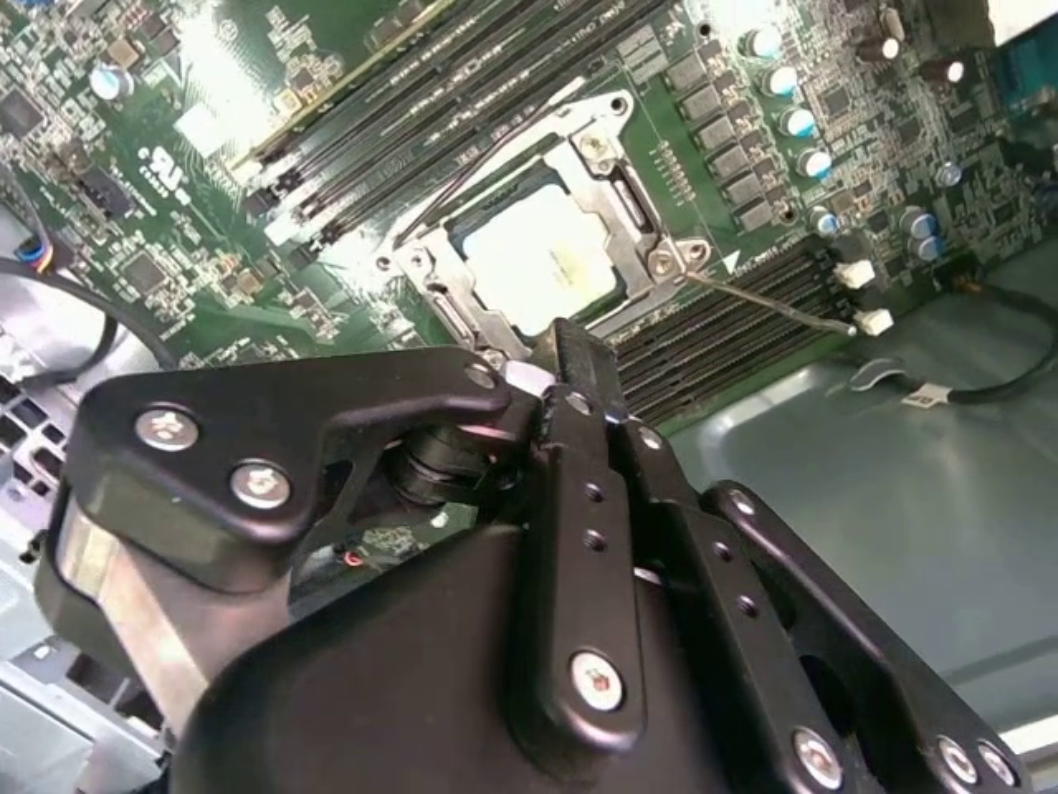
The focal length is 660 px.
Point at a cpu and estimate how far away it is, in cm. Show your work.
Pixel: (546, 248)
Endpoints: (478, 297), (602, 226)
Size in the image = √((602 − 478)² + (297 − 226)²) = 143 px
Real size ≈ 4.9 cm
Depth = focal length × real size ÷ size in the image = 660 × 4.9 ÷ 143 = 22.6 cm
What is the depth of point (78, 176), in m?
0.218
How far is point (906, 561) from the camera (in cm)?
17.3
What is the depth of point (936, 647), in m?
0.150
